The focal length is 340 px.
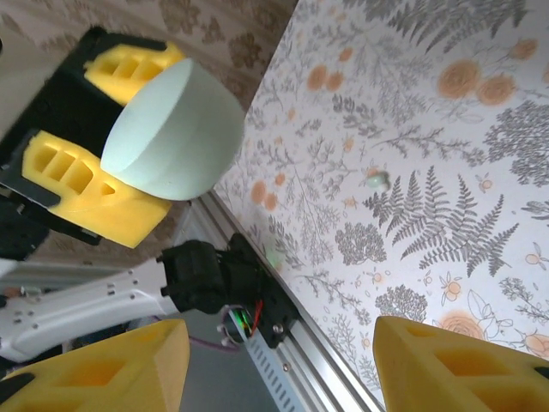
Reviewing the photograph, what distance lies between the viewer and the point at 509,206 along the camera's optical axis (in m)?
0.288

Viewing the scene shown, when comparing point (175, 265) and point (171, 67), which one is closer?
point (171, 67)

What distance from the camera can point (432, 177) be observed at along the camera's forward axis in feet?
1.128

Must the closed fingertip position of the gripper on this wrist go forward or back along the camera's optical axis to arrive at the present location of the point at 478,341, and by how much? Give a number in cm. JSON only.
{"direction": "back", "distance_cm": 2.0}

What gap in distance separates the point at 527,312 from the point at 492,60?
232mm

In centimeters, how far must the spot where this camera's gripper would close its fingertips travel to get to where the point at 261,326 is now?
41.5

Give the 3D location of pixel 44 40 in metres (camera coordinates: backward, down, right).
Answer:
(-0.500, -0.249, -0.352)

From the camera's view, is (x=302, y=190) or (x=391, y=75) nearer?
(x=391, y=75)

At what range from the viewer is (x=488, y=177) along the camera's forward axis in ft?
0.998

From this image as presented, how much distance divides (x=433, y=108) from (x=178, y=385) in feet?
1.197

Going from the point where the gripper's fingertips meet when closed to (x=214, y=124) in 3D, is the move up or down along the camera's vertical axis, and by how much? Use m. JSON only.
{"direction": "up", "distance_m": 0.058}

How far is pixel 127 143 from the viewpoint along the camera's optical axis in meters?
0.098

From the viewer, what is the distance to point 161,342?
0.076m

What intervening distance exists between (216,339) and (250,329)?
11.2cm

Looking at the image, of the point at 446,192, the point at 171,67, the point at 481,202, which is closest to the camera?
the point at 171,67

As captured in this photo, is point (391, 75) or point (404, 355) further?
point (391, 75)

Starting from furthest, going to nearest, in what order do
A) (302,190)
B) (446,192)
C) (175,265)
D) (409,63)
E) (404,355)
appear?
(302,190) > (175,265) > (409,63) > (446,192) > (404,355)

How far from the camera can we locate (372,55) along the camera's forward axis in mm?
432

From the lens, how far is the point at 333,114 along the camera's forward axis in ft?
1.532

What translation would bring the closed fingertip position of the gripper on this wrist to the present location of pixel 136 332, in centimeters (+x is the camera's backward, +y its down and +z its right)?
(1.1, -0.4, -3.6)

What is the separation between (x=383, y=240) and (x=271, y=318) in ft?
0.653

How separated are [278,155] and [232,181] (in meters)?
0.132

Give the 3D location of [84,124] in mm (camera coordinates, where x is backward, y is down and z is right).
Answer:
(-163, -40, -94)

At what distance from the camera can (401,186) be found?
368mm

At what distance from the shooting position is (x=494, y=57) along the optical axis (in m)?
0.318

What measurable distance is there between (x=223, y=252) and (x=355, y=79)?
31.2 cm

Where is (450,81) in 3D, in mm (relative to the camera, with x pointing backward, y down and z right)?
(-347, -130, 182)
